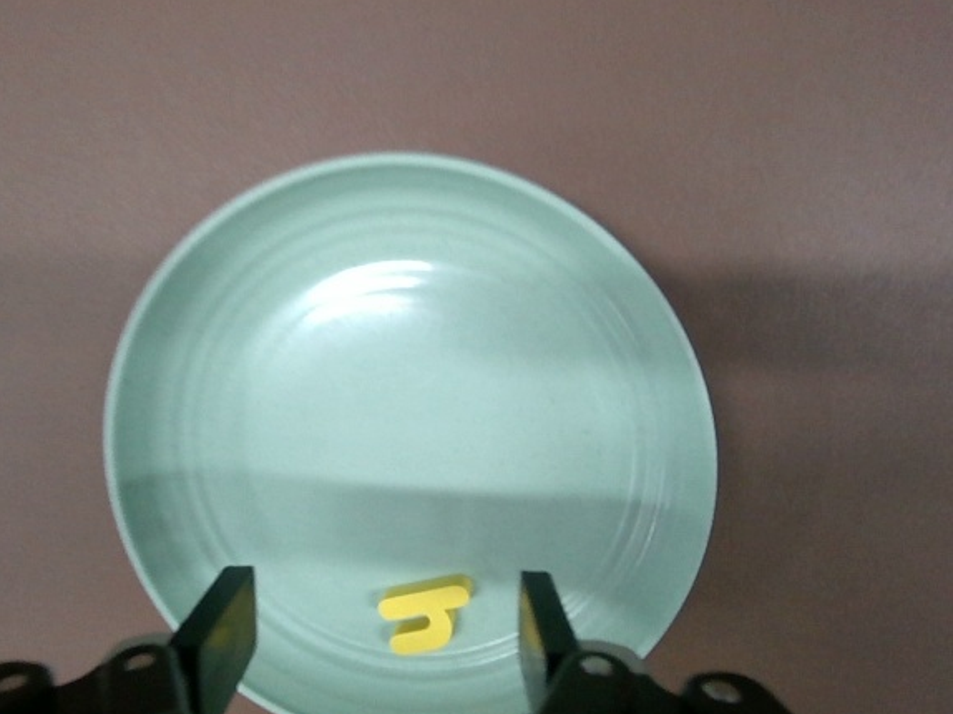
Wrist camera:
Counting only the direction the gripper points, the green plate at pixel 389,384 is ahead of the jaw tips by 0.066 m.
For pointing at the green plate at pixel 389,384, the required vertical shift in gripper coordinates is up.
